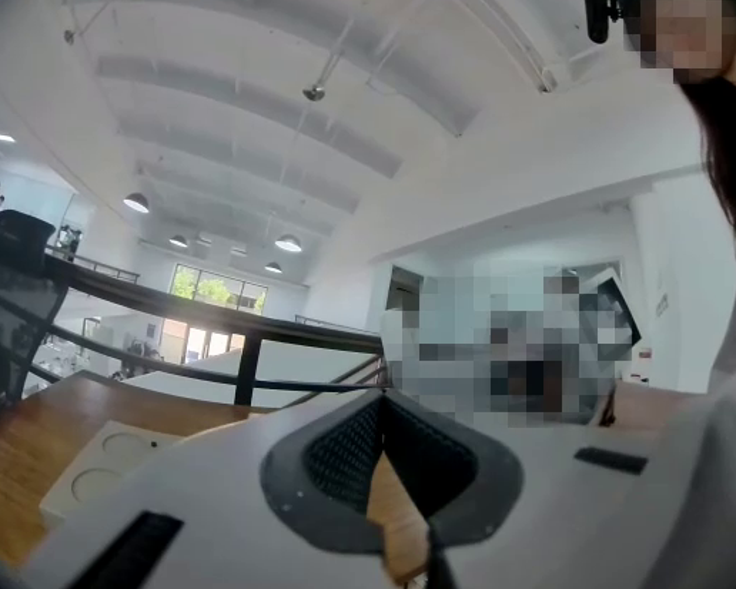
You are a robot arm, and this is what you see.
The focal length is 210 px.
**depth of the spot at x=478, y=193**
1.90 m

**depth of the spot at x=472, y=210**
1.96 m

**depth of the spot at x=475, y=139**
1.95 m

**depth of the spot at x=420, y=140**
2.61 m

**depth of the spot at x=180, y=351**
4.61 m

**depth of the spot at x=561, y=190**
1.19 m

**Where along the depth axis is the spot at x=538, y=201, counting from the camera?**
1.36 m

